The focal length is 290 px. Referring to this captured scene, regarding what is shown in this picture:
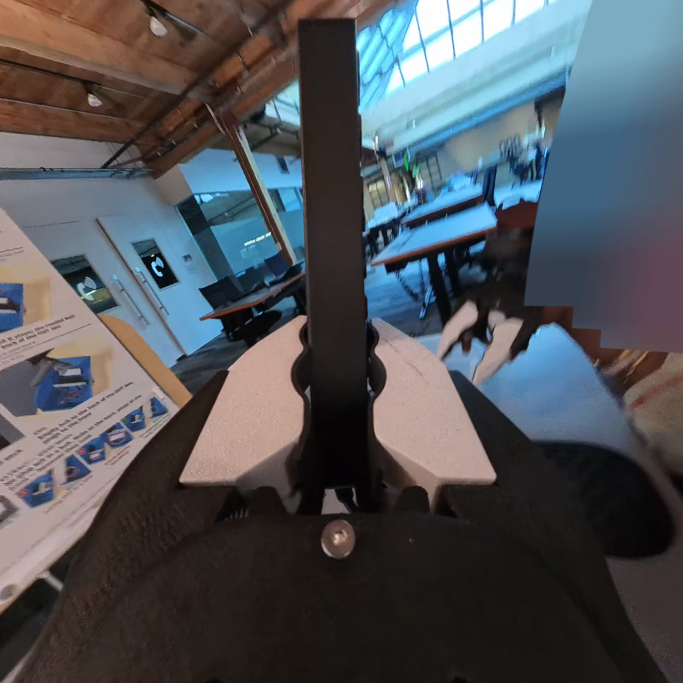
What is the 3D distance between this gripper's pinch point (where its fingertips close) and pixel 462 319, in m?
0.29

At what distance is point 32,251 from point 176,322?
16.771 feet

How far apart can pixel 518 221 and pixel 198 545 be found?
2.20 meters

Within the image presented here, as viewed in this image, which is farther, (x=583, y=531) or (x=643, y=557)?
(x=643, y=557)

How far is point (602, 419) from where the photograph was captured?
1.249 feet

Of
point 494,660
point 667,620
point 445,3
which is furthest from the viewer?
point 445,3

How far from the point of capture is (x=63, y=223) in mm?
3805

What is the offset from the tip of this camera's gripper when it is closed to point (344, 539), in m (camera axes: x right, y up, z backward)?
(0.001, -0.045, 0.092)

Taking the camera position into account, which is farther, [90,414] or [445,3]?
[445,3]

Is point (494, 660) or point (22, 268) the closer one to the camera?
point (494, 660)

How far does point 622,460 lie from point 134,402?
2.031ft

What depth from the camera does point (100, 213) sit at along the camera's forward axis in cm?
420.0

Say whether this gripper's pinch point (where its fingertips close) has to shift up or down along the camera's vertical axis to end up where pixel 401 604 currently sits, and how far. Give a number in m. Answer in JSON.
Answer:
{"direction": "down", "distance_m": 0.048}

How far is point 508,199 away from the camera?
191.2 cm

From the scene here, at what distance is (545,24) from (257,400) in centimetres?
787.8

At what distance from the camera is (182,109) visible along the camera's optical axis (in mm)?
4232

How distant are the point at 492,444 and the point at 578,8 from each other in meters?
7.80

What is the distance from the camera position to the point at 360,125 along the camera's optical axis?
100mm

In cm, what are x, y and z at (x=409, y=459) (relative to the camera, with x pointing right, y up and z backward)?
(1.6, -2.7, -6.6)

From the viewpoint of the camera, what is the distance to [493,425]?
0.245ft

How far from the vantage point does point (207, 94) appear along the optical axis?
3.87 meters

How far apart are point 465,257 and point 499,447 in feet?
11.84

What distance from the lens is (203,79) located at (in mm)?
3166

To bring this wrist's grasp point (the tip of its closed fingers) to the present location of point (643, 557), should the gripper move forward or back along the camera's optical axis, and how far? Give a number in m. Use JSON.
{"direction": "forward", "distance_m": 0.107}

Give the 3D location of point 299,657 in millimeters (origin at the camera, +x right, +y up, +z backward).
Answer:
(-6, -42, -38)

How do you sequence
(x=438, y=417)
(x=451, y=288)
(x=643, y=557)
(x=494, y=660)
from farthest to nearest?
1. (x=451, y=288)
2. (x=643, y=557)
3. (x=438, y=417)
4. (x=494, y=660)

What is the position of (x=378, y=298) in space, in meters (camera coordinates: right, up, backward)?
(0.498, 0.579, -3.837)
